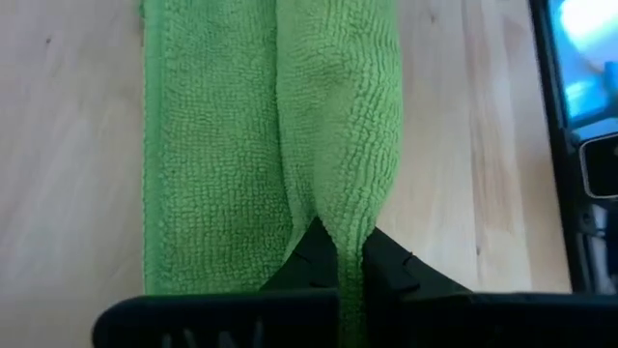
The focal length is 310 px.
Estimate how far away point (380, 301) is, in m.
0.06
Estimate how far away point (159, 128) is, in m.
0.10
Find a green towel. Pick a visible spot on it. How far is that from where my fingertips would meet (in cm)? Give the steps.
Where the fingertips would meet: pixel (340, 231), depth ≈ 11.0 cm
Green towel: pixel (340, 227), depth ≈ 8.8 cm
Forward = object depth - fingertip depth = 8.8 - 11.0 = -2.2 cm
Right of the fingertips ≈ -0.2 cm
Down from the fingertips ≈ -0.5 cm
Distance = √(forward² + right² + down²) = √((-2.2)² + (-0.2)² + (-0.5)²) = 2.3 cm
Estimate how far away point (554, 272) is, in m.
0.20
